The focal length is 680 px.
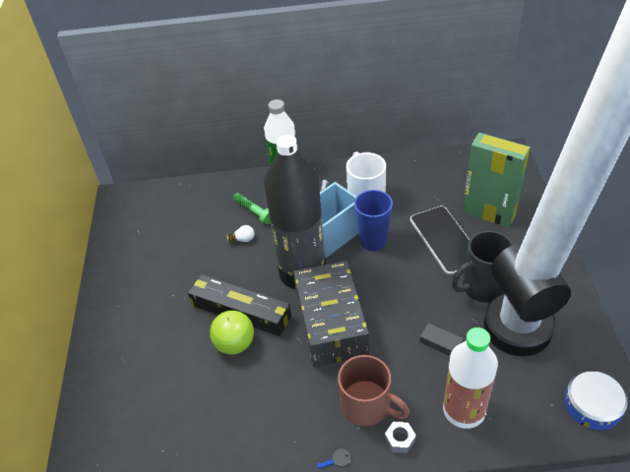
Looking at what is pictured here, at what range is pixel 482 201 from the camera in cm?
128.1

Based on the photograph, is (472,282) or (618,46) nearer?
(618,46)

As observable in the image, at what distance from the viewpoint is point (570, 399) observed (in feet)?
3.326

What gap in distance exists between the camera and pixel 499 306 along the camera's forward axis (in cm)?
113.2

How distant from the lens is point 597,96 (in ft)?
2.607

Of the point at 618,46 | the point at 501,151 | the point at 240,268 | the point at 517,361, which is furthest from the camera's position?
the point at 240,268

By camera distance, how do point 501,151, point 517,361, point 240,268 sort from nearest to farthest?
point 517,361, point 501,151, point 240,268

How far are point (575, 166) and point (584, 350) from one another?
38.5cm

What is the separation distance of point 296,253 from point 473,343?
0.368 meters

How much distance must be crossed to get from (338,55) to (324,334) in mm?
658

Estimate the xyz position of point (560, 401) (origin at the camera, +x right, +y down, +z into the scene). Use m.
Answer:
(0.378, 0.255, 1.047)

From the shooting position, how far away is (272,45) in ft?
4.658

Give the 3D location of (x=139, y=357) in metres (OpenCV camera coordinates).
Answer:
(-0.298, 0.206, 1.153)

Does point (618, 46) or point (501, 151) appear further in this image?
point (501, 151)

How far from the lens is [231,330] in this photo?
1.100m

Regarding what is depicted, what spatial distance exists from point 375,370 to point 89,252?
625 millimetres

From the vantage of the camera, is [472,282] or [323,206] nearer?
[472,282]

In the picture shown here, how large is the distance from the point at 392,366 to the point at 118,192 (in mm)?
702

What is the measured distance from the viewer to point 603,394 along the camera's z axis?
101.2 cm

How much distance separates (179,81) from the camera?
1.462 metres

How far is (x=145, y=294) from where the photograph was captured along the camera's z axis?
1.245 meters

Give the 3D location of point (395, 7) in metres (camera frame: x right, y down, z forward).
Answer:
(0.163, -0.465, 1.381)

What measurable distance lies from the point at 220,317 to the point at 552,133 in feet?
6.855
